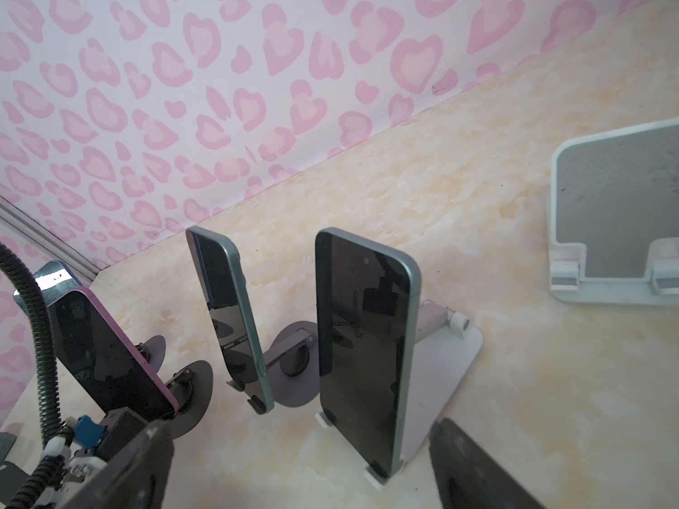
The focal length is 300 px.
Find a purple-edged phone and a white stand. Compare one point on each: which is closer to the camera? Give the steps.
Purple-edged phone: at (94, 348), depth ≈ 28.2 cm
White stand: at (633, 177), depth ≈ 17.2 cm
Depths: 17.2 < 28.2
Answer: white stand
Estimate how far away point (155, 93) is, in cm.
51.8
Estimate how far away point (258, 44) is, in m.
0.456
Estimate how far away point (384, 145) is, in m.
0.466
